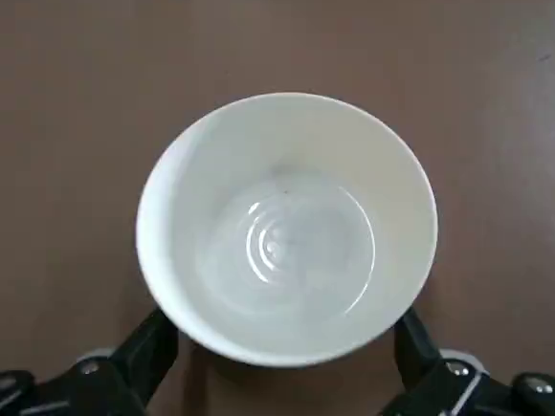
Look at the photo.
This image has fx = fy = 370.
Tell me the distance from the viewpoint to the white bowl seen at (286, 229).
18.5 cm.
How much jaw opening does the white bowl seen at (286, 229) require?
11.4 cm.
